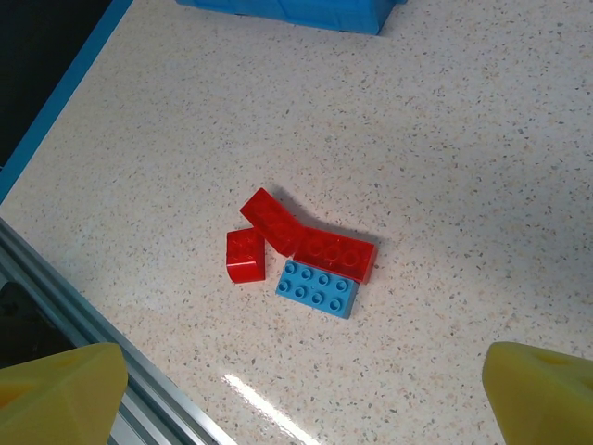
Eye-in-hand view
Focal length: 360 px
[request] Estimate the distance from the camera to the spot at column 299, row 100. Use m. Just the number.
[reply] 0.393
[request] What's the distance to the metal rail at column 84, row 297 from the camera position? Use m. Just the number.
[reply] 0.426
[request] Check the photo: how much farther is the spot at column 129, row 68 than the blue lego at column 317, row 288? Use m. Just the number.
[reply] 0.234
